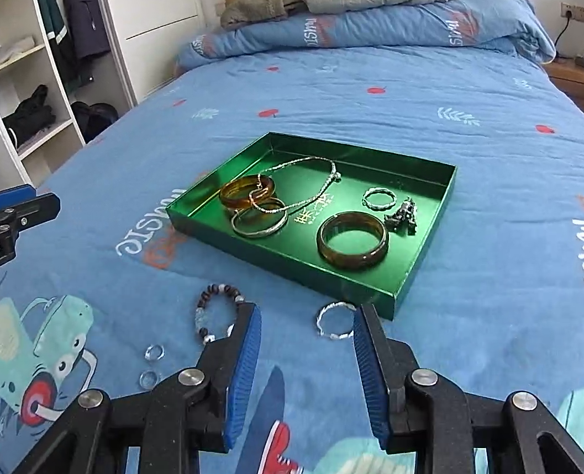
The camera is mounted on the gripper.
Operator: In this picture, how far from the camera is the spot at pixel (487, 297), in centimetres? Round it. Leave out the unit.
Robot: 27
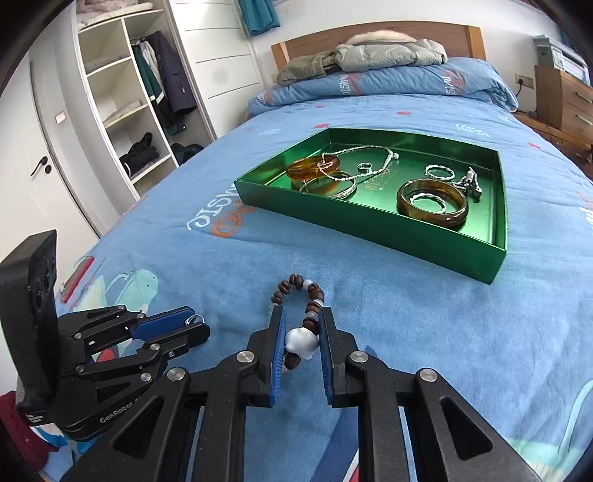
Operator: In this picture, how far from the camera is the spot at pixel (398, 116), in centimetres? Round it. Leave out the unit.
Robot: 50
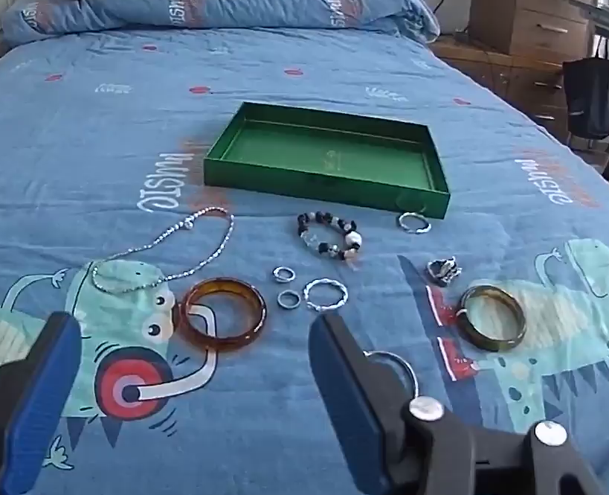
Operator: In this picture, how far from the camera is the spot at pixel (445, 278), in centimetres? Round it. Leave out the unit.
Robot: 45
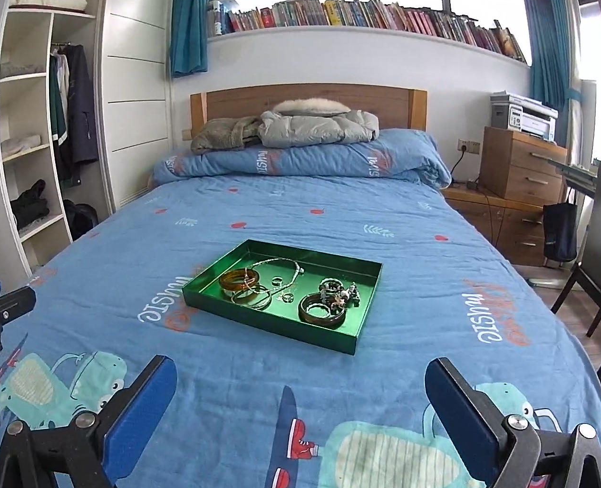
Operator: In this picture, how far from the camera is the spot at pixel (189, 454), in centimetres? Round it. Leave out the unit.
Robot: 24
